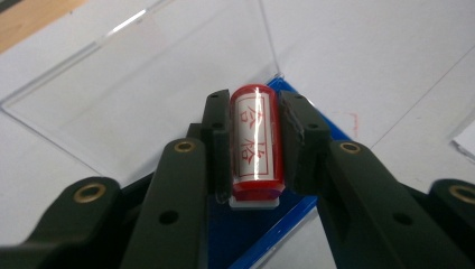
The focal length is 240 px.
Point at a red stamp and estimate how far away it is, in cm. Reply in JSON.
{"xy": [255, 139], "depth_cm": 10.2}
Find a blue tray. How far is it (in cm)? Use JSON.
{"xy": [252, 235], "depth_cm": 14.3}
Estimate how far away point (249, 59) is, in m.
0.209
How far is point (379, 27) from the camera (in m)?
0.208
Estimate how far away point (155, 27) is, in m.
0.233
